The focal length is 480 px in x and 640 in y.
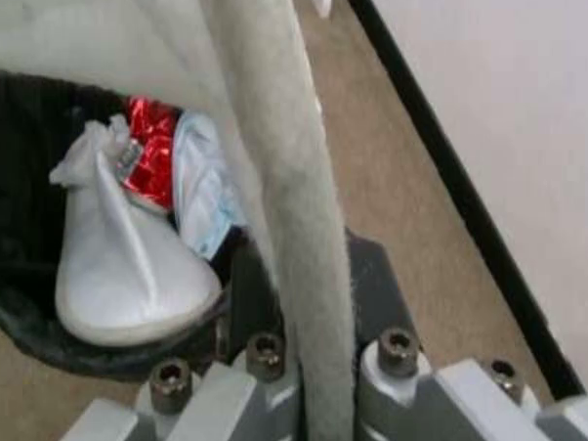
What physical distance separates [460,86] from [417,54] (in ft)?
0.417

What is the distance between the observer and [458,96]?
1.017 meters

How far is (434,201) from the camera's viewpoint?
40.10 inches

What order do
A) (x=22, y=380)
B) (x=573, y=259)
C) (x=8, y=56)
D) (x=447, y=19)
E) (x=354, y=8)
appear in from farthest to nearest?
(x=354, y=8) > (x=447, y=19) > (x=573, y=259) > (x=22, y=380) > (x=8, y=56)

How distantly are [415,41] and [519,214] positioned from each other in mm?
363

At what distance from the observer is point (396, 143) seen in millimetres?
1051

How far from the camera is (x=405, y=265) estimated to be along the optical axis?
899 millimetres

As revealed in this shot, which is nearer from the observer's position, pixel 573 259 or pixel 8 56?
pixel 8 56

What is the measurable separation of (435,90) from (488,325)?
39.0 cm

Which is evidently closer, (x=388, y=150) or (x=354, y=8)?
(x=388, y=150)

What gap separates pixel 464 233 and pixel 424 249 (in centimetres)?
12.6

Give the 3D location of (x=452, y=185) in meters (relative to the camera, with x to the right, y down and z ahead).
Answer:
(0.336, -0.056, 1.045)

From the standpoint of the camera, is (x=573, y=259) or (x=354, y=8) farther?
(x=354, y=8)

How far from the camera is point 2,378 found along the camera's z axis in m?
0.532

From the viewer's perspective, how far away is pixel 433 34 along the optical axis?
1049 mm

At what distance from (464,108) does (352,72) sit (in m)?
0.248

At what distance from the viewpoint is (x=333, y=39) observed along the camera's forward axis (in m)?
1.128

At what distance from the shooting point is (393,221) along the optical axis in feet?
3.089

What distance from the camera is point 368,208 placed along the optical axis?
36.43 inches

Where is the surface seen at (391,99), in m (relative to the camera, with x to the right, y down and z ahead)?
(0.221, -0.208, 1.118)

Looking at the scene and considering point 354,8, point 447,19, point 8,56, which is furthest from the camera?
point 354,8

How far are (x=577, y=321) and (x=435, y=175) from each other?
1.115 feet

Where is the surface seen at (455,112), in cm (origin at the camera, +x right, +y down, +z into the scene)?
(33.6, -16.8, 102.9)
